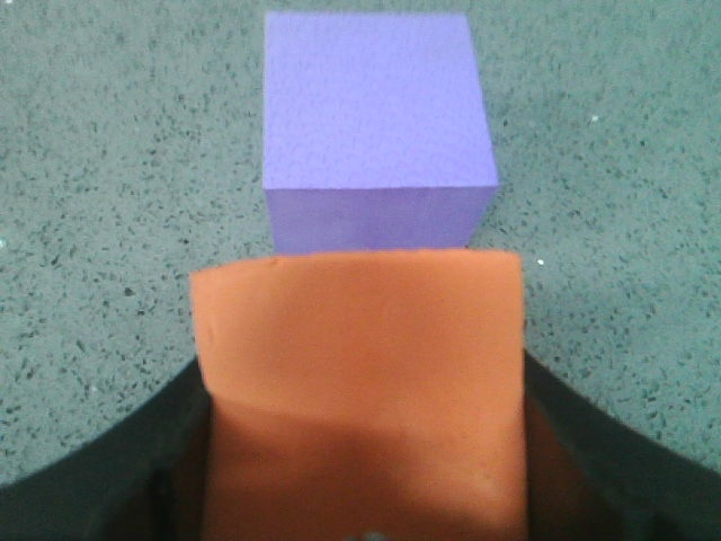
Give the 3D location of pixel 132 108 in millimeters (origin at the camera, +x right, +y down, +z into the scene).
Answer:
(-90, -54, 218)

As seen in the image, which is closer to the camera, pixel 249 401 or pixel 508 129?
pixel 249 401

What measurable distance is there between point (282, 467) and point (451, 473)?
2.6 centimetres

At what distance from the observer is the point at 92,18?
9.34 inches

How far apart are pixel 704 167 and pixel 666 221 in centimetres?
3.4

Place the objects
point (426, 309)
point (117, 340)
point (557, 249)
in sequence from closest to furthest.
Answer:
point (426, 309) → point (117, 340) → point (557, 249)

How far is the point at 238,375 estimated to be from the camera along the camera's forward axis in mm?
87

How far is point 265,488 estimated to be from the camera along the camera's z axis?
0.09m

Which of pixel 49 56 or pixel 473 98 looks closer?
pixel 473 98

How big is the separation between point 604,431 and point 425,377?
2.6cm

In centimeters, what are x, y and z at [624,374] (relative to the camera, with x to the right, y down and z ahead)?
(8.7, 4.3, 18.4)

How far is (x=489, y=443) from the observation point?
0.284 ft

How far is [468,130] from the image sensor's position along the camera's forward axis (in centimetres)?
14.8

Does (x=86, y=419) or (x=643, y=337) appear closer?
(x=86, y=419)

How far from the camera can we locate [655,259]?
0.20m

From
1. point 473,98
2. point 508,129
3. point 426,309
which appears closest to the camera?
point 426,309

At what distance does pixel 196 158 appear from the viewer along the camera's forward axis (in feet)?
0.69

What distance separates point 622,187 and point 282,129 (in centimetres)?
14.2

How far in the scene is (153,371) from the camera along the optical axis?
0.17m

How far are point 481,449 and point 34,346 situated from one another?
0.15 meters

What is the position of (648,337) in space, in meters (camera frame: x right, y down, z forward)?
(0.098, 0.031, 0.190)

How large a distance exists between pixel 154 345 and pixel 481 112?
123mm

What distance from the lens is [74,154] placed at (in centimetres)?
20.7
